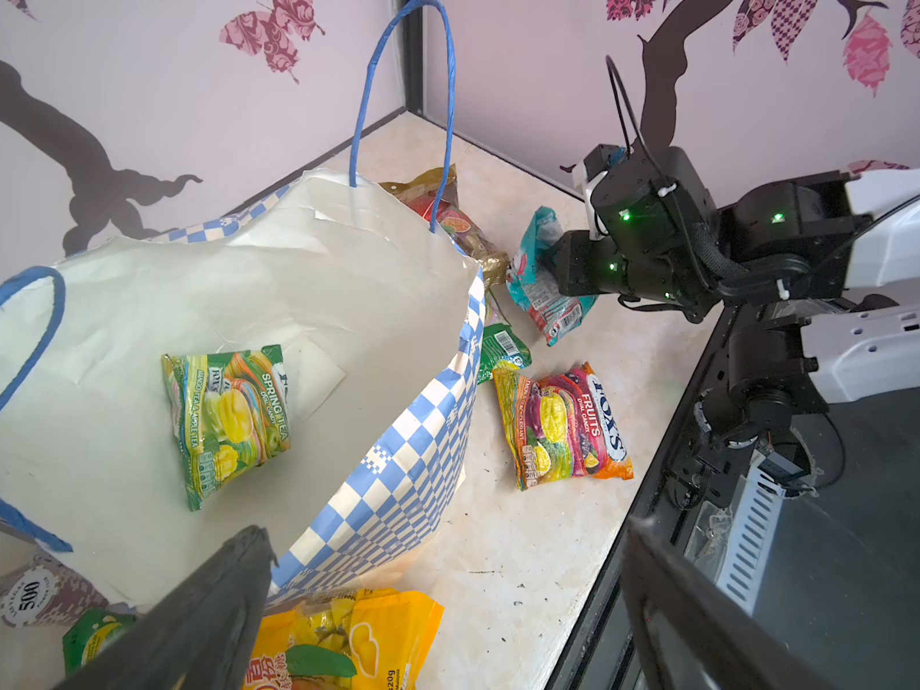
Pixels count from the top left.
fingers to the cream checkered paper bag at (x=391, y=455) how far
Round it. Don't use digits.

Eleven centimetres.

